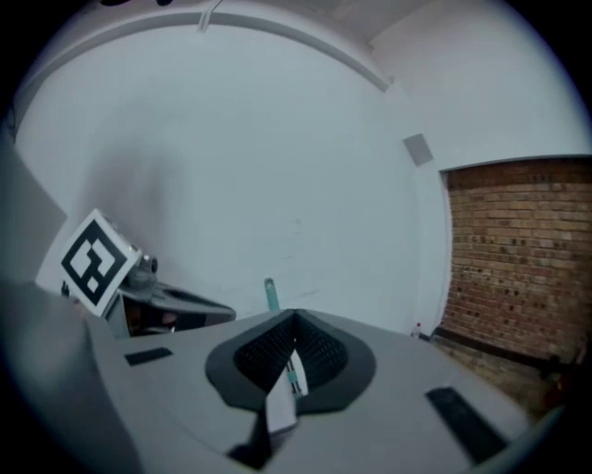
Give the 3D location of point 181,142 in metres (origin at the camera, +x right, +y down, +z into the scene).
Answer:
(-0.268, -0.220, 0.233)

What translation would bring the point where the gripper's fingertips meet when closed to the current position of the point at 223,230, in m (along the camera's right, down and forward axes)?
(-0.156, -0.067, 0.182)

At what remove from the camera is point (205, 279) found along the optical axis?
270 mm

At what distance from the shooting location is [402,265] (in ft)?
2.164

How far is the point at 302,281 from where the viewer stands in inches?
14.82

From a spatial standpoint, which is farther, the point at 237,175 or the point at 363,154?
the point at 363,154

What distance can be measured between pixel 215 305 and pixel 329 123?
61.4cm

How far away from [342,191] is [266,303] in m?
0.411

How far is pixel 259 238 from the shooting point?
32.5 cm

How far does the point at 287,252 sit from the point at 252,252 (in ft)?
0.293

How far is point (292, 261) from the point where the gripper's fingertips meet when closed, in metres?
0.257

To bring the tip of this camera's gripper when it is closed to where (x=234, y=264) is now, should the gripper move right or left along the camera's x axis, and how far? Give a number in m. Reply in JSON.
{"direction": "left", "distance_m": 0.135}

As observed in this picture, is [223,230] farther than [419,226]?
No

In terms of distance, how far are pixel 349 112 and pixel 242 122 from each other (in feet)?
1.591

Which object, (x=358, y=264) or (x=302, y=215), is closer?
(x=302, y=215)

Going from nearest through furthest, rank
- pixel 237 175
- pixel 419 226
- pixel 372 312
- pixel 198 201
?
pixel 198 201 < pixel 237 175 < pixel 372 312 < pixel 419 226

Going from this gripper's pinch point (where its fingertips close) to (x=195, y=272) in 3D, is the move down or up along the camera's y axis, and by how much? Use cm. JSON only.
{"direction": "down", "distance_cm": 2.6}

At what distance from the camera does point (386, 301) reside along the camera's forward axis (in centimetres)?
59.0

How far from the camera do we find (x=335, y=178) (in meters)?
0.429

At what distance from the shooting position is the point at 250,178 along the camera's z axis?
1.024 ft

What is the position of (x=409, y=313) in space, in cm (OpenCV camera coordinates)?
(81.4, 55.8, 77.5)

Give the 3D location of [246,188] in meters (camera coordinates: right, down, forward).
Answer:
(-0.118, -0.113, 0.309)

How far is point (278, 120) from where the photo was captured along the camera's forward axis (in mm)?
340

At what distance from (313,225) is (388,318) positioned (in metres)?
0.698

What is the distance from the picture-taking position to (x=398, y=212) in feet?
2.047

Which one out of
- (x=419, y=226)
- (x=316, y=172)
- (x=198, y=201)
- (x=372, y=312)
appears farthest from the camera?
(x=419, y=226)

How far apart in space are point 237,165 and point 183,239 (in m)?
0.207
